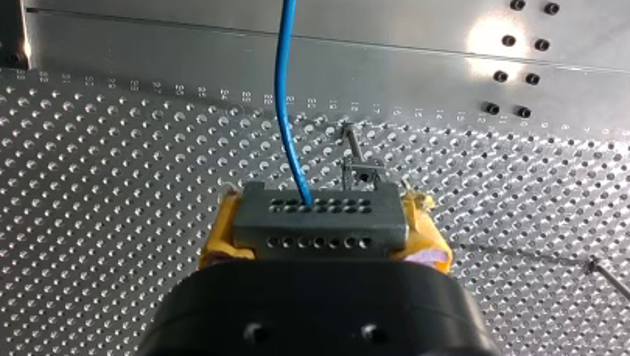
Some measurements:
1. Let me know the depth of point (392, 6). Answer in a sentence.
Point (392, 6) lies at roughly 0.423 m from the camera.
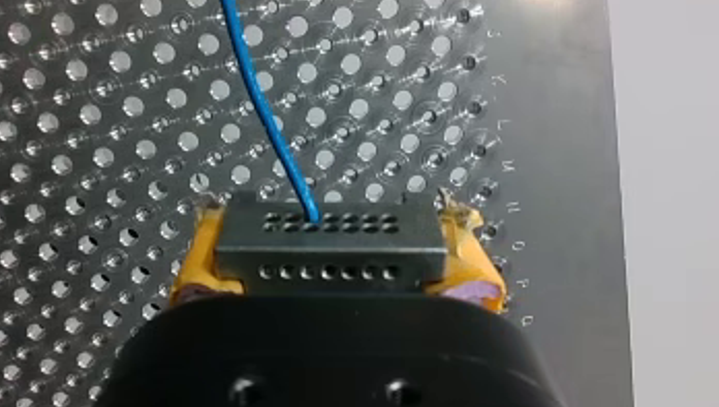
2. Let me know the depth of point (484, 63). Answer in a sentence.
Point (484, 63) lies at roughly 0.303 m from the camera.
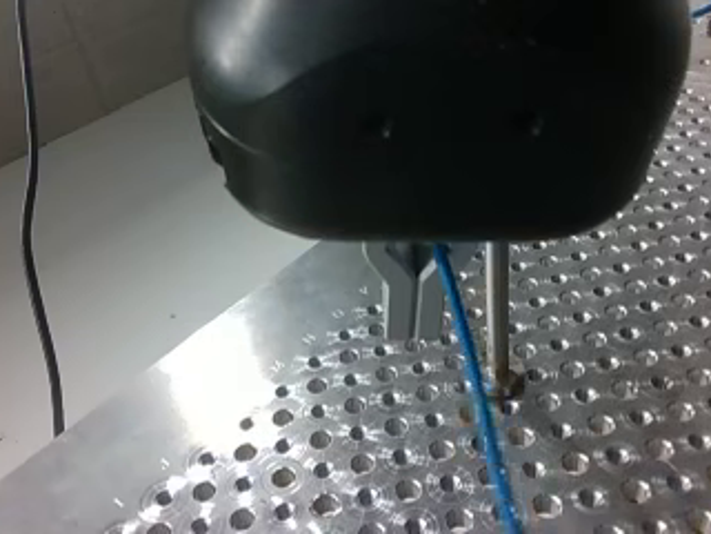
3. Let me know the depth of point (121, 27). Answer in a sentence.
Point (121, 27) lies at roughly 2.532 m from the camera.
